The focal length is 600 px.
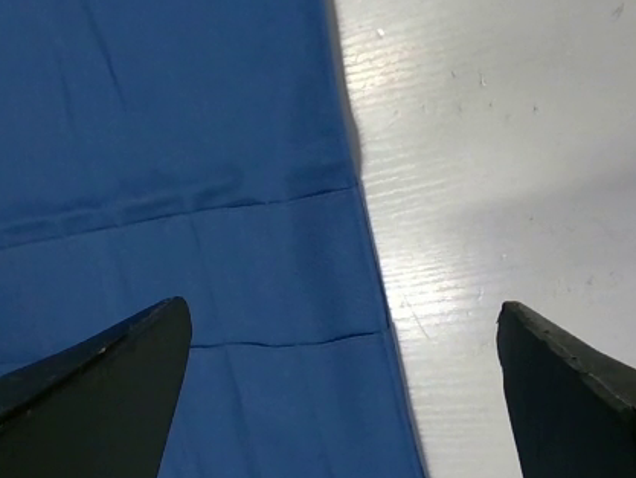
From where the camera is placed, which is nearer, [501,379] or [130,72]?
[501,379]

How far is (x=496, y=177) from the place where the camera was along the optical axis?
230 mm

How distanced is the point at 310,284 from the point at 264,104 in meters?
0.081

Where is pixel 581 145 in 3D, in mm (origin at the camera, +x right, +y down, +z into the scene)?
(98, -35, 215)

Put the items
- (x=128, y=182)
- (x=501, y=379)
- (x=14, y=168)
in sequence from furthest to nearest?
1. (x=14, y=168)
2. (x=128, y=182)
3. (x=501, y=379)

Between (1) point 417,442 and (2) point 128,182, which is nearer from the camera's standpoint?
(1) point 417,442

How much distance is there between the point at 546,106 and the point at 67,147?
22.5 cm

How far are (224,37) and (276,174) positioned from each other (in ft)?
0.202

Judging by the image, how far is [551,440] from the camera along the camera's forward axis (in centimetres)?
10.3

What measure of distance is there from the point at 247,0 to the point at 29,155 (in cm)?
14.5

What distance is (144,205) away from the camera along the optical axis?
294mm

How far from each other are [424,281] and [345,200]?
0.157 ft

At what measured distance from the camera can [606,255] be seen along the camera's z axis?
0.727 feet

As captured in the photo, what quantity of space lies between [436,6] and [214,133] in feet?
0.361

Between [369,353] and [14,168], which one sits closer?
[369,353]

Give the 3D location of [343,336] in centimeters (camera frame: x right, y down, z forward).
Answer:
(1.2, 4.4, 27.2)

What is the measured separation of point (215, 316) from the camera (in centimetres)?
29.6

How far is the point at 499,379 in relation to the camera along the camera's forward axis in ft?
0.822

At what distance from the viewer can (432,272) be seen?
25.0 centimetres

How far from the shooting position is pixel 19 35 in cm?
29.7

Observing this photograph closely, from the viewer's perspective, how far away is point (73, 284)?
32.5 cm

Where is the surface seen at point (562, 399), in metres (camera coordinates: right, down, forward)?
(0.041, 0.027, 0.097)

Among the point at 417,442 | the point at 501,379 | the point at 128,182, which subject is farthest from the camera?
the point at 128,182
